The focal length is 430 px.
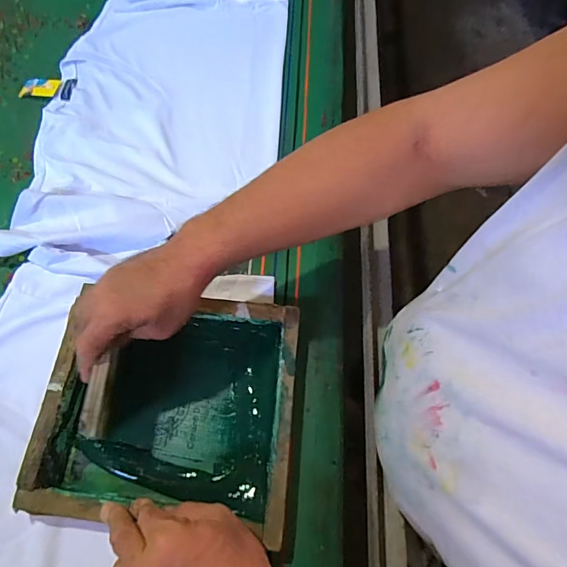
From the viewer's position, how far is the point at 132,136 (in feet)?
2.059

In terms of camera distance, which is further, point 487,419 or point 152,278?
point 152,278

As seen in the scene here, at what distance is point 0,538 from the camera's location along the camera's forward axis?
42.4 centimetres

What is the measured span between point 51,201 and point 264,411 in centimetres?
38.3

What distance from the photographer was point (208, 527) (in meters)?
0.355

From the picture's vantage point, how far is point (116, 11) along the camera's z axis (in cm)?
71.5

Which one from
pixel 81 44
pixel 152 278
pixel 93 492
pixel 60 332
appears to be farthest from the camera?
pixel 81 44

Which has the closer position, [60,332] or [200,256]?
[200,256]

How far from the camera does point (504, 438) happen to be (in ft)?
0.947

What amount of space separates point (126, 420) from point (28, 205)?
1.001 ft

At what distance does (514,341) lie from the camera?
0.296 meters

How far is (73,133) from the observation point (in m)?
0.609

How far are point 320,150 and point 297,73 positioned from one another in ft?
2.005

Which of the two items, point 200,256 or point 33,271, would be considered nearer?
point 200,256

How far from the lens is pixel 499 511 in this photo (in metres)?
0.288

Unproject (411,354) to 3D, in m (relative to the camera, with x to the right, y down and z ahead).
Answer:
(0.113, 0.061, 0.398)

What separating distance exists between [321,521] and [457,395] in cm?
22.9

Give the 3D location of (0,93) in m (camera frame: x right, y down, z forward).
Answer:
(-0.471, -0.318, 0.657)

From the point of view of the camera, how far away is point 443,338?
14.35 inches

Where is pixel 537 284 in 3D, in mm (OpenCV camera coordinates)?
(160, -1, 285)

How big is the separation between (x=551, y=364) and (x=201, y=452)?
1.142 feet

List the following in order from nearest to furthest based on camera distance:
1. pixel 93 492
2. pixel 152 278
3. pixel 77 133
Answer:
pixel 152 278
pixel 93 492
pixel 77 133

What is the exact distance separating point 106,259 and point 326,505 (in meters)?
0.387
